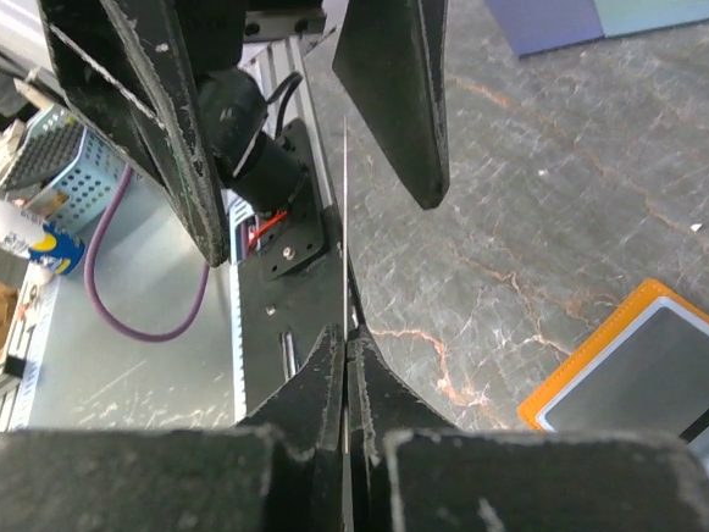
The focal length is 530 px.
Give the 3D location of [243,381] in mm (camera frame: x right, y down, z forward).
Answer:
(-93, 97, 439)

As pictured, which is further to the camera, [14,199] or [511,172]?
[14,199]

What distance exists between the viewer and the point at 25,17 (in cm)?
37.2

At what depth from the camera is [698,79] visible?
0.332 m

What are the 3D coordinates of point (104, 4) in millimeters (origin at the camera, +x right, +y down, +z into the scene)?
(-57, -60, 120)

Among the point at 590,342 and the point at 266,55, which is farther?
the point at 266,55

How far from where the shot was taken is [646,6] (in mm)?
358

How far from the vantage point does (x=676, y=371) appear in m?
0.253

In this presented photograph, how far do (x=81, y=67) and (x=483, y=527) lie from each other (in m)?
0.170

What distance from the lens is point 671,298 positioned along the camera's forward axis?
10.70 inches

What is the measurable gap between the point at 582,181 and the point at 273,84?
17.48 inches

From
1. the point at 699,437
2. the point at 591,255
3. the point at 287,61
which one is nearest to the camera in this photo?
the point at 699,437

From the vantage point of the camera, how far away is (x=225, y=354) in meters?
0.469

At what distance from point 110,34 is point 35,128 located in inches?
36.20

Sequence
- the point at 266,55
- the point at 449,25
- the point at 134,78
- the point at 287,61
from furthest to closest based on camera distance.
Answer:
the point at 266,55 > the point at 287,61 > the point at 449,25 > the point at 134,78

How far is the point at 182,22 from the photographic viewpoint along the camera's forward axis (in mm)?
165

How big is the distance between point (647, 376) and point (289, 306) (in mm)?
276

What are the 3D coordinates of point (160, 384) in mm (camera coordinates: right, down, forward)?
(-187, 115, 505)

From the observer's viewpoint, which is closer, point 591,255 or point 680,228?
point 680,228

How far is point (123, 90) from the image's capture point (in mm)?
147

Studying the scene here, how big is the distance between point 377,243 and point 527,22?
20.5 cm

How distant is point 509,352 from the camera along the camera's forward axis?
31.9 cm

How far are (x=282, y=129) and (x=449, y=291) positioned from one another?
0.319 meters
